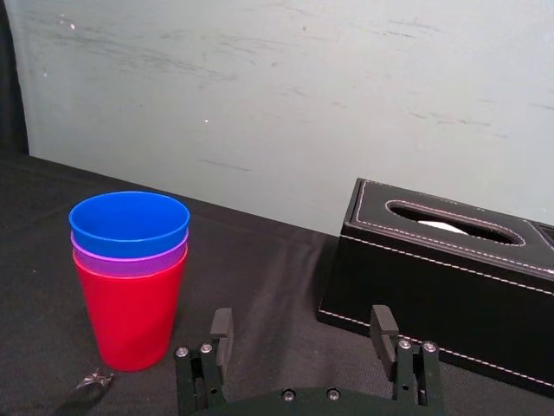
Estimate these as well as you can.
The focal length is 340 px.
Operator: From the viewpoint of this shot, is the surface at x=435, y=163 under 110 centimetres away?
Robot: yep
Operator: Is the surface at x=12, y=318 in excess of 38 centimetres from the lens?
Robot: nope
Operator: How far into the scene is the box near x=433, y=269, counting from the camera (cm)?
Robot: Somewhere near 24.4 centimetres.
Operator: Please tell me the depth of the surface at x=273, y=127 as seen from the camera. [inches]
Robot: Approximately 27.8 inches.
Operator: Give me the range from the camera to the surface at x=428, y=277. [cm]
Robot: It's roughly 24.8 centimetres from the lens.
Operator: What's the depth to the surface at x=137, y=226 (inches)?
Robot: Its depth is about 8.9 inches.
